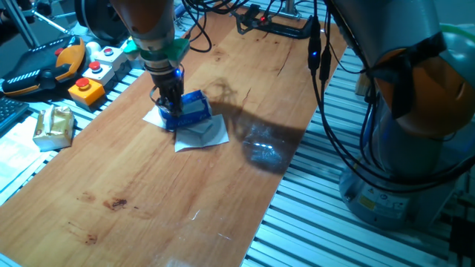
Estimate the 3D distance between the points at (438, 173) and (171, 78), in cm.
63.4
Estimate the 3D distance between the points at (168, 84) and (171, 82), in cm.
1.0
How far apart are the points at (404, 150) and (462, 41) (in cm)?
21.5
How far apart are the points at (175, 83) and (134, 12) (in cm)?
23.0
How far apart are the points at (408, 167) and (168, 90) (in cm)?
59.8
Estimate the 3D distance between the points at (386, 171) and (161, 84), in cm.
56.8
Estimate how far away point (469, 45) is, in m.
0.54
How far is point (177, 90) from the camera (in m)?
0.95
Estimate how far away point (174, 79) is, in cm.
87.8
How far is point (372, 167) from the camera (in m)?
0.69
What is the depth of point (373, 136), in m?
0.70
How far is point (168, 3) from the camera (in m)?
0.73
